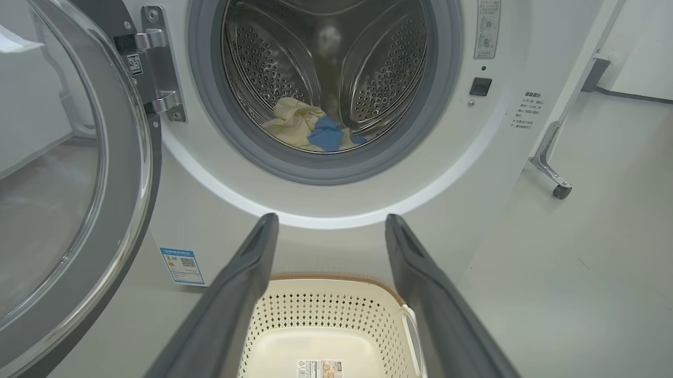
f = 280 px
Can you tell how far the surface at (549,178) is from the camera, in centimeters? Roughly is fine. Roughly 116 cm from the viewpoint.
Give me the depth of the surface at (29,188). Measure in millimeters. Approximately 206 mm.
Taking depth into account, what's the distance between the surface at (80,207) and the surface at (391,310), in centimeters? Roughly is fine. Around 45 cm.
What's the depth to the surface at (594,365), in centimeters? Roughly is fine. Approximately 54 cm.
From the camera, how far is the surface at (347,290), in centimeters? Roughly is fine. I'd estimate 51 cm.
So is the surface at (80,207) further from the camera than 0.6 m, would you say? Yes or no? no
